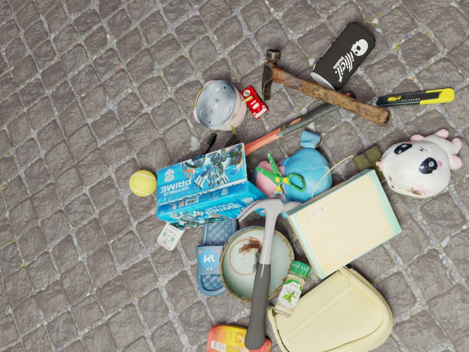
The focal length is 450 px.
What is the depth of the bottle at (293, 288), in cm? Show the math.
Edges: (302, 262), (281, 314)
True span parallel to the image plane ≈ 11.3 cm
Span in the image = √((302 - 281)² + (314 - 262)²) = 56 px
Distance from the camera = focal length · true span / span in the image = 450 · 11.3 / 56 = 90.8 cm
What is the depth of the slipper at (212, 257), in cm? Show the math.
Edges: (222, 220), (208, 296)
True span parallel to the image plane ≈ 17.4 cm
Span in the image = √((222 - 208)² + (296 - 220)²) = 77 px
Distance from the camera = focal length · true span / span in the image = 450 · 17.4 / 77 = 101.7 cm
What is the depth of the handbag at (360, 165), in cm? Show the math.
Edges: (325, 172), (384, 179)
True span parallel to the image plane ≈ 12.2 cm
Span in the image = √((384 - 325)² + (179 - 172)²) = 59 px
Distance from the camera = focal length · true span / span in the image = 450 · 12.2 / 59 = 93.1 cm
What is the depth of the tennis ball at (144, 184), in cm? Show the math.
Edges: (129, 183), (157, 183)
True span parallel to the image plane ≈ 6.9 cm
Span in the image = 157 - 129 = 28 px
Distance from the camera = focal length · true span / span in the image = 450 · 6.9 / 28 = 110.9 cm
